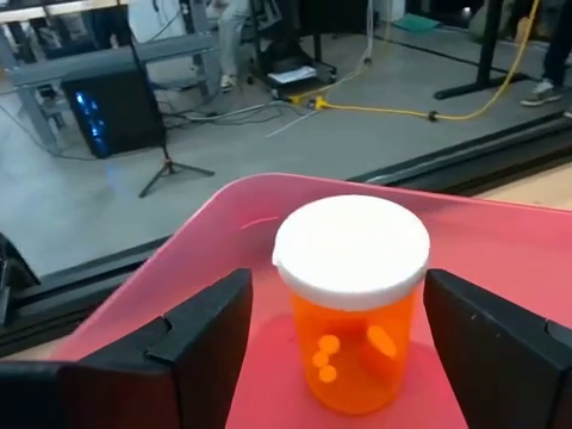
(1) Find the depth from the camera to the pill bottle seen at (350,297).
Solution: approx. 9.3 cm
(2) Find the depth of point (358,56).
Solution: approx. 337.4 cm
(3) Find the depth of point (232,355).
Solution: approx. 8.8 cm
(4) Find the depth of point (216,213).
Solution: approx. 14.3 cm
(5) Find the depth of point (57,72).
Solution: approx. 221.1 cm
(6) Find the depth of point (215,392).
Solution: approx. 7.7 cm
